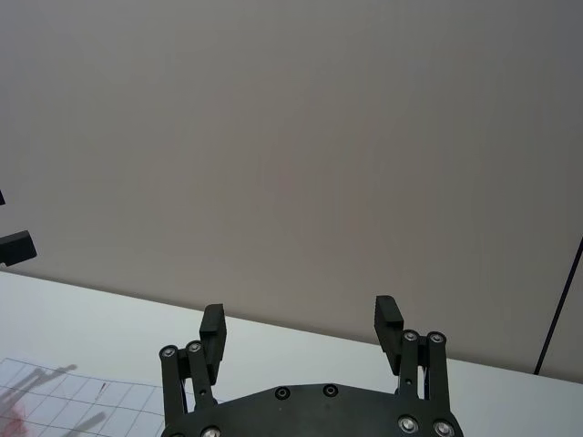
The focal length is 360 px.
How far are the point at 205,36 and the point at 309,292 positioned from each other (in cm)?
31.0

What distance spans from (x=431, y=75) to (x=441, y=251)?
183mm

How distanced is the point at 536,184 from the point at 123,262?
50.2cm

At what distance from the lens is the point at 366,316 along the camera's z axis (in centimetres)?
44.0

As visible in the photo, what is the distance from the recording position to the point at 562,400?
0.382m

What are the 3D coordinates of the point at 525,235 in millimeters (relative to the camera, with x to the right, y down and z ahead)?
(237, 17, 362)

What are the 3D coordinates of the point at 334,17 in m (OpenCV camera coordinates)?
(0.038, -0.184, 0.325)

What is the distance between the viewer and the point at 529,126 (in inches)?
12.82

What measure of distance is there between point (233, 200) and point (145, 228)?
0.443ft

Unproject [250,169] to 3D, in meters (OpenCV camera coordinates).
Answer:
(-0.049, -0.055, 0.404)

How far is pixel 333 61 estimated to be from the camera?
344 mm

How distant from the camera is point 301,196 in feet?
1.314

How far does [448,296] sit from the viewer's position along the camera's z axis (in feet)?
1.336

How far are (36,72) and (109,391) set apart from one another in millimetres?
371

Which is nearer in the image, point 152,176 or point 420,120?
point 420,120

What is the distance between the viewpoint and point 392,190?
37.6 cm

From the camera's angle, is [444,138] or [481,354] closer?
[444,138]

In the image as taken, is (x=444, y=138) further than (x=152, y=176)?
No

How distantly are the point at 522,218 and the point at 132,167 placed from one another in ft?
1.446

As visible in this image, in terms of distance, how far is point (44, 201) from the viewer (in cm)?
48.6

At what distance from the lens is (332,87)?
353 mm
